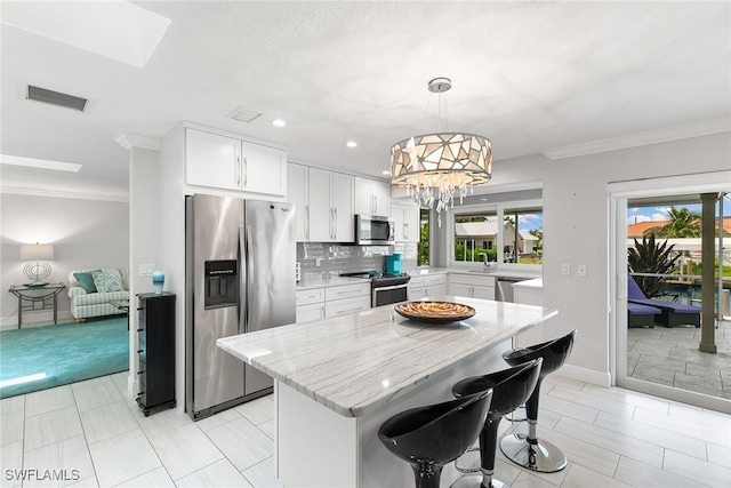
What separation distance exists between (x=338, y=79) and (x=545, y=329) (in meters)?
3.26

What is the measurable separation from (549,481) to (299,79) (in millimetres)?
2795

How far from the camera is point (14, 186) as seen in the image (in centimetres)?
568

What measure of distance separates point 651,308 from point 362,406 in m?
3.56

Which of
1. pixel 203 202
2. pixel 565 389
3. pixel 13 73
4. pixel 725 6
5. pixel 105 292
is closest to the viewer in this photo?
pixel 725 6

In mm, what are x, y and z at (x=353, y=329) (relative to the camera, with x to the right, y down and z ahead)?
(-69, 493, 1948)

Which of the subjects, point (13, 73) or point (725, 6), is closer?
point (725, 6)

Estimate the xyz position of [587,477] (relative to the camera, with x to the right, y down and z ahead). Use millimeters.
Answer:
(1319, 1384, 2010)

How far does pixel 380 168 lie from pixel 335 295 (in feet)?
5.74

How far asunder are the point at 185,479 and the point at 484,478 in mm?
1722

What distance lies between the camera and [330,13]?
1453 mm

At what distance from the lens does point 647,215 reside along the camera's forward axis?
10.8ft

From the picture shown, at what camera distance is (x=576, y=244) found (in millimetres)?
3455

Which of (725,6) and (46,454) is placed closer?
(725,6)

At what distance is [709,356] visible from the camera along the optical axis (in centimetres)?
299

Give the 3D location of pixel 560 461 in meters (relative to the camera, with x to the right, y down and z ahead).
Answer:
(1.23, 1.37, 2.13)

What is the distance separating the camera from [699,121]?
2.71 meters

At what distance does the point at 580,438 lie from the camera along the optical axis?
7.91ft

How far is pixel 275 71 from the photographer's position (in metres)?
1.94

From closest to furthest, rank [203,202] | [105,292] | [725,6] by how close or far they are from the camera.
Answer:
[725,6] < [203,202] < [105,292]

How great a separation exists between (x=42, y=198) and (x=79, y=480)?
20.1 feet

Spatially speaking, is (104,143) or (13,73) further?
(104,143)

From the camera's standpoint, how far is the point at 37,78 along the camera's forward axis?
6.60 feet
